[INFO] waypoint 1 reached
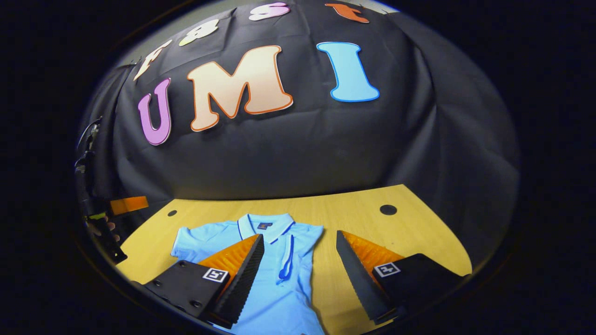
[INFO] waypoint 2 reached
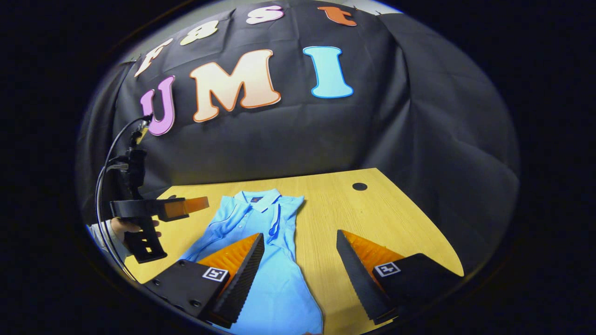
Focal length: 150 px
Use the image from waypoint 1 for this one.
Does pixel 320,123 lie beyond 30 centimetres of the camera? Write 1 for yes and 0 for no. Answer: 1
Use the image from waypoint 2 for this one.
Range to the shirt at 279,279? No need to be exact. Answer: 22 centimetres
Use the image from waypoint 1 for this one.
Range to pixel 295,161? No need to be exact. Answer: 48 centimetres
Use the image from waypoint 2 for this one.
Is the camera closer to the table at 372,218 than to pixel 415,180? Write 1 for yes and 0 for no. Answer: 1
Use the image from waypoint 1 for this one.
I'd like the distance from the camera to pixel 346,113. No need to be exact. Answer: 41 centimetres
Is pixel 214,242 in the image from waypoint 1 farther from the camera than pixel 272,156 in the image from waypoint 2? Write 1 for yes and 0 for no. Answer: 0
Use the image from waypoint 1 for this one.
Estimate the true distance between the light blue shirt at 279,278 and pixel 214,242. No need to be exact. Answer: 23 centimetres
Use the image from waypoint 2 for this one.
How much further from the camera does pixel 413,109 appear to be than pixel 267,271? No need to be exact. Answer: 29 centimetres
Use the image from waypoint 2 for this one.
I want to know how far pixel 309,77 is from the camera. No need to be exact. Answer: 46 centimetres
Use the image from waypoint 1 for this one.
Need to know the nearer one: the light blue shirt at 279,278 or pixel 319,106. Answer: the light blue shirt at 279,278
